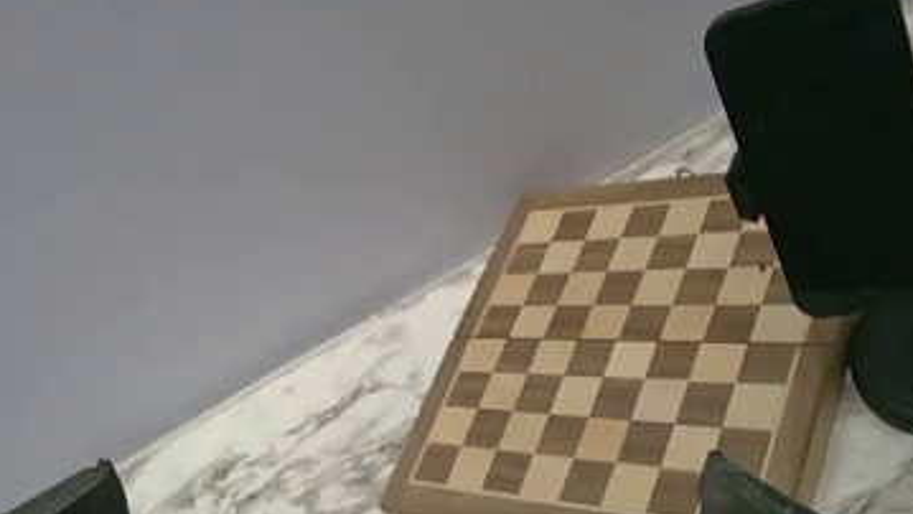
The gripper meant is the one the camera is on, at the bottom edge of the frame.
Query: The dark phone at (812, 64), left of the hand or right of it?
Result: Right.
Query: How far ahead of the fingertips is the dark phone at (812, 64), measured along the gripper's pointing direction?
Result: ~243 mm.
